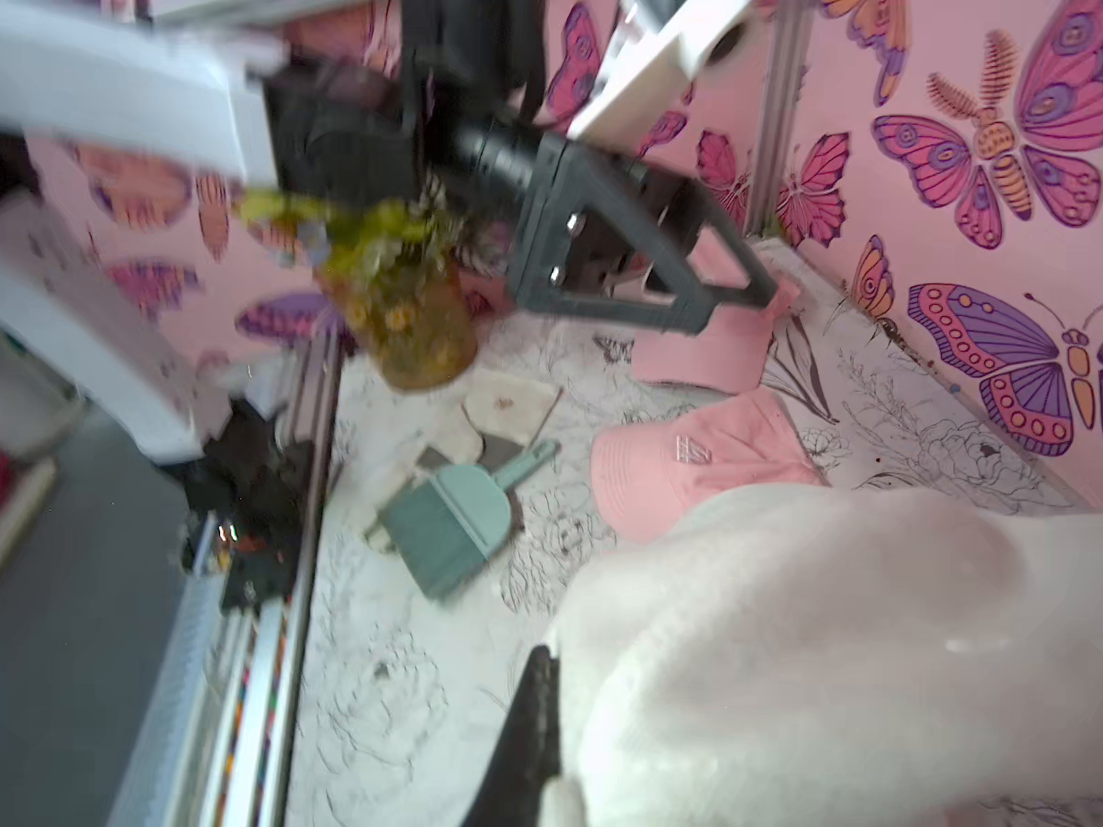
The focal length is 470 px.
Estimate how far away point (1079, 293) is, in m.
0.40
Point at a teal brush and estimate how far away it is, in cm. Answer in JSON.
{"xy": [449, 521], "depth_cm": 47.4}
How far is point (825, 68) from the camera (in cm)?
59.7
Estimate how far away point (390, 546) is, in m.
0.48
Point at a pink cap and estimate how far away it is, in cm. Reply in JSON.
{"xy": [660, 466], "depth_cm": 44.7}
